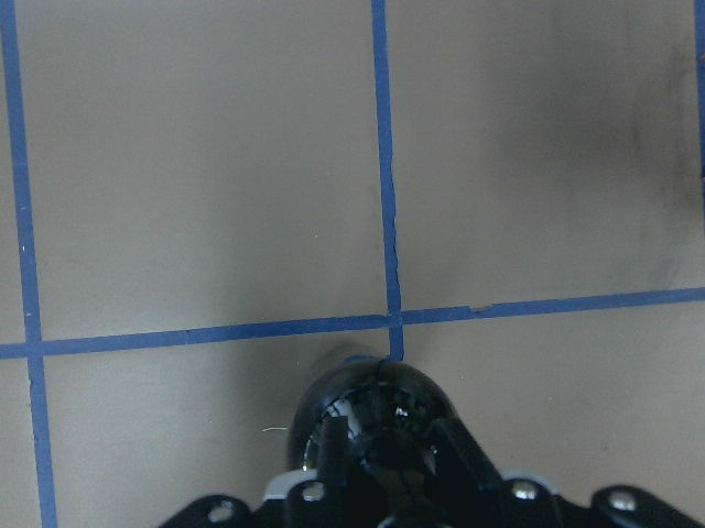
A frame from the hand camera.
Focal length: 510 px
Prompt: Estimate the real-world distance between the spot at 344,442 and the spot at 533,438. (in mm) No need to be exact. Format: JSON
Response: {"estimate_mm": 276}

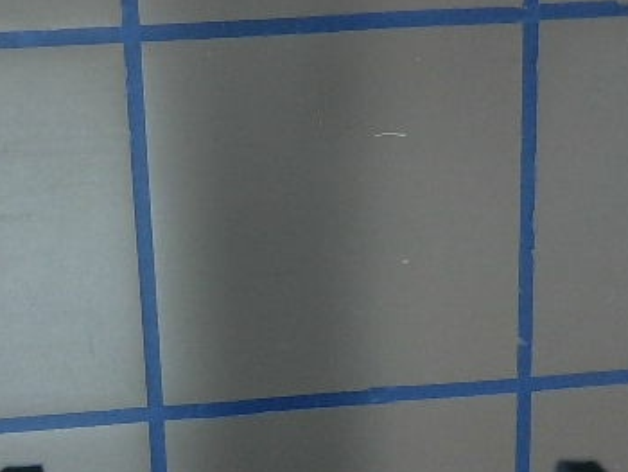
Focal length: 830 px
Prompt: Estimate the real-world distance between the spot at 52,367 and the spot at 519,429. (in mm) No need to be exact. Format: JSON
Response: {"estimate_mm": 308}

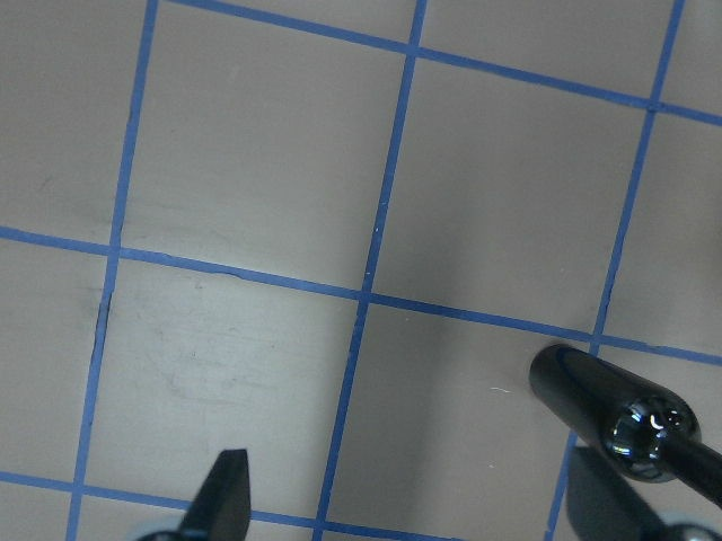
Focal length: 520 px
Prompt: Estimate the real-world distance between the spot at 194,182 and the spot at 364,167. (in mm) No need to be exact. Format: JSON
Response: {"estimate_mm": 161}

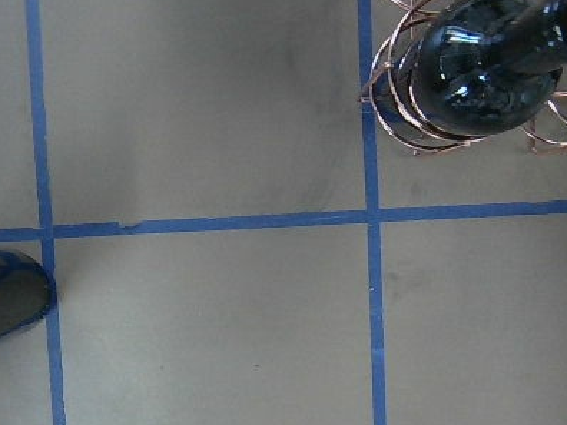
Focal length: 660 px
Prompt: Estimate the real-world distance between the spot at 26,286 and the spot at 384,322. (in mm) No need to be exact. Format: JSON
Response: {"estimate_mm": 260}

